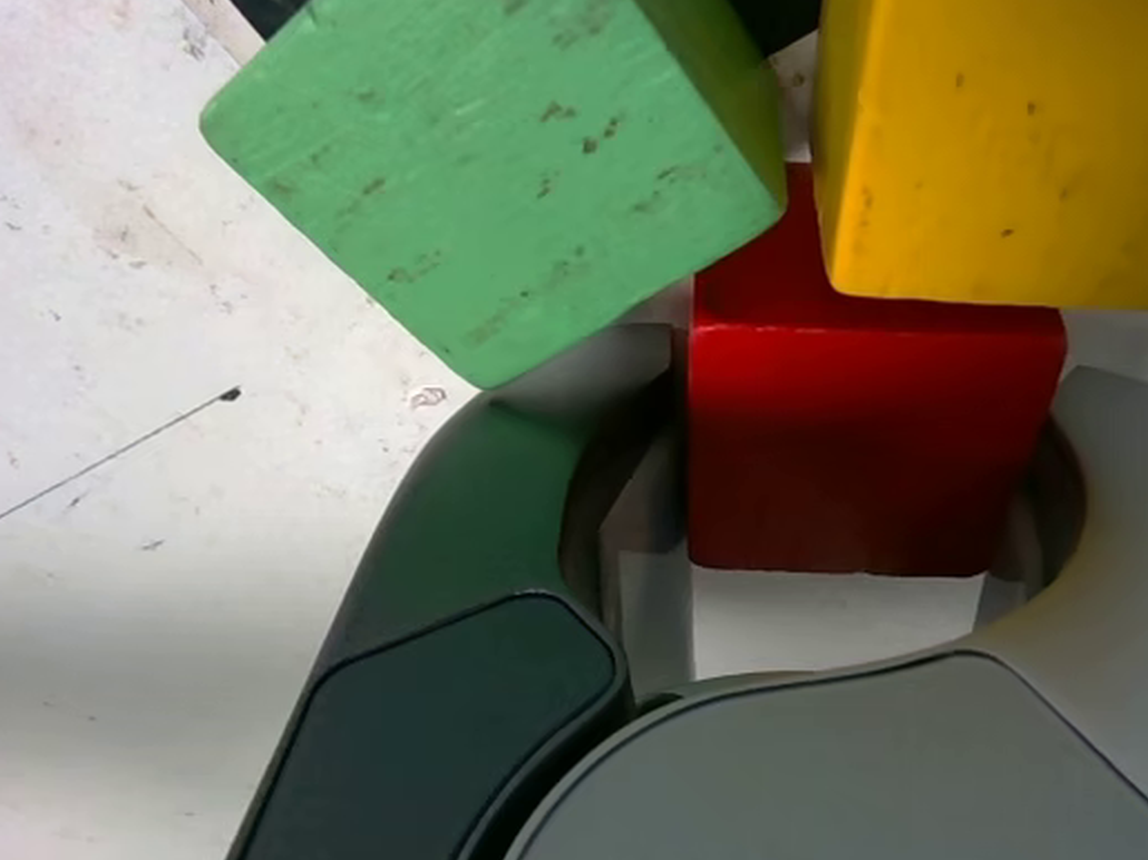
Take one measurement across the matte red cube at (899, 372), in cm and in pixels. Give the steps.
True size ≈ 3.8 cm
Edges: (688, 363), (1056, 379)
Apparent size = √((1056 − 688)² + (379 − 363)²) = 368 px
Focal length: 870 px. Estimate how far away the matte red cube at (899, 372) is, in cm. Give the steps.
Depth = focal length × true size ÷ apparent size = 870 × 3.8 ÷ 368 = 9.0 cm
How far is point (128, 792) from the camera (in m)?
0.262
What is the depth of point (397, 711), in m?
0.067
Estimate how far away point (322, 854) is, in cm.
5.9
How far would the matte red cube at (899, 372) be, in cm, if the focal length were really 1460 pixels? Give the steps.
Depth = focal length × true size ÷ apparent size = 1460 × 3.8 ÷ 368 = 15.1 cm
